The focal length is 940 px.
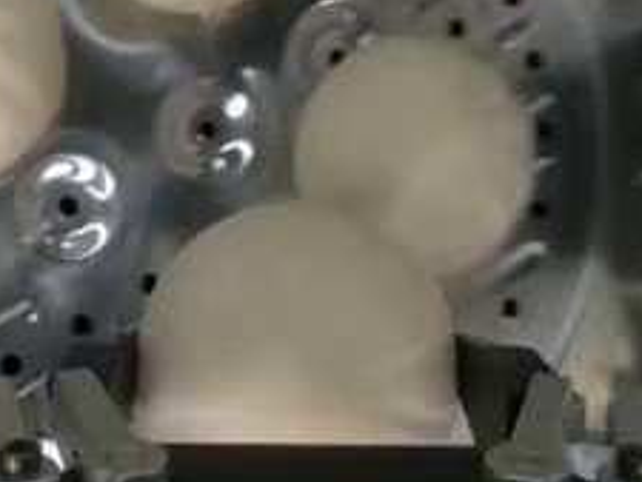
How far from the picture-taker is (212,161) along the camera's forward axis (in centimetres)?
29.8

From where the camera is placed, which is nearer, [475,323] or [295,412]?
[295,412]

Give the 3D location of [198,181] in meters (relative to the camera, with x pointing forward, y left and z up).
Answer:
(0.297, 0.040, 0.020)

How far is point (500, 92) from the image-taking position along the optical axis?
27.5cm

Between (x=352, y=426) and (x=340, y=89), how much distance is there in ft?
0.371

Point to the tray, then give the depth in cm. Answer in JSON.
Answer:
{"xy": [44, 223], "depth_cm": 28.7}

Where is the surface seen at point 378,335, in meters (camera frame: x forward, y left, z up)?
(0.215, -0.012, -0.021)

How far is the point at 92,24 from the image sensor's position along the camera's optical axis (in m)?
0.290

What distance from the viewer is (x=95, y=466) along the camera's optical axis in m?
0.149

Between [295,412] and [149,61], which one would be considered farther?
[149,61]

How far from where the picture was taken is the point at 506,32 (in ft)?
1.041

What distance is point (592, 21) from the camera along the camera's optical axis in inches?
11.90

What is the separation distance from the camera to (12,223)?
0.935 feet

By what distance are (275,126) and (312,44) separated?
0.030 m

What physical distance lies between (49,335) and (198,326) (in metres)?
0.092

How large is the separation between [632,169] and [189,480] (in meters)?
0.190

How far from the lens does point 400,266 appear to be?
23.0 centimetres
